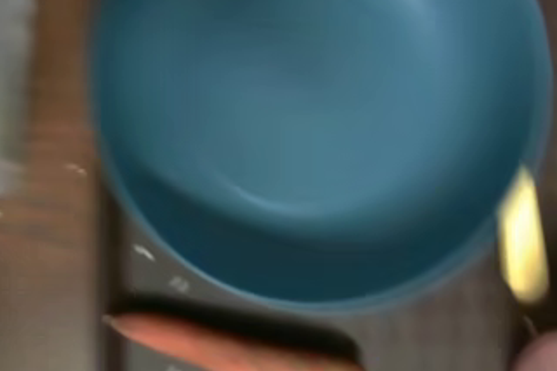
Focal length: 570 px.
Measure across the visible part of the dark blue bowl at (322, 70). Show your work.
Actual size ≈ 19.9 cm
Edges: (94, 107), (549, 107)
Apparent size = 549 − 94 = 455 px
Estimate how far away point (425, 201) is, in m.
0.277
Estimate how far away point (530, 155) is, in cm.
25.0
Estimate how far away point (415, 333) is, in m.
0.295
